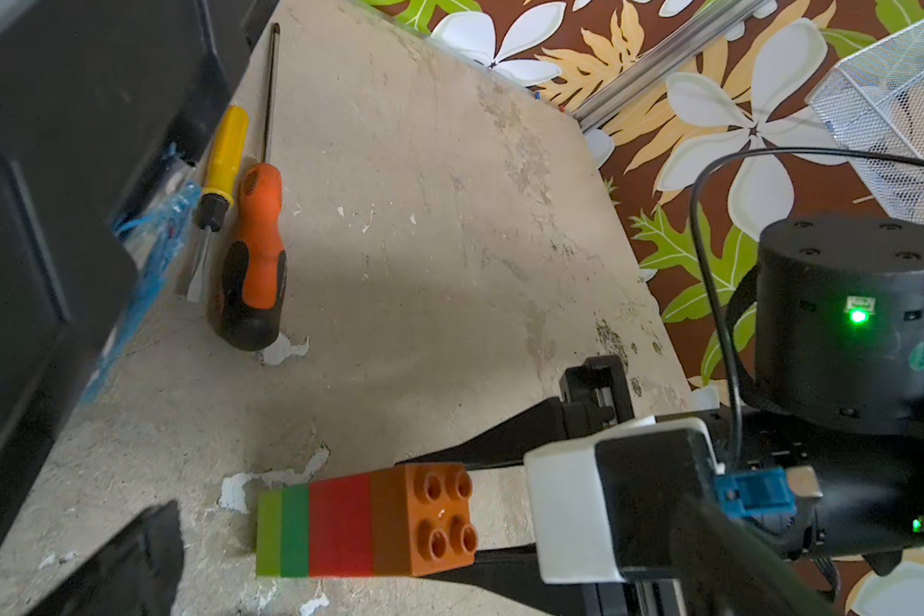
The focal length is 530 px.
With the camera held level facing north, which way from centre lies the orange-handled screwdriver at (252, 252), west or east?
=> west
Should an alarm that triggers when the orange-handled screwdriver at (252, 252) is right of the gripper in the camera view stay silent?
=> yes
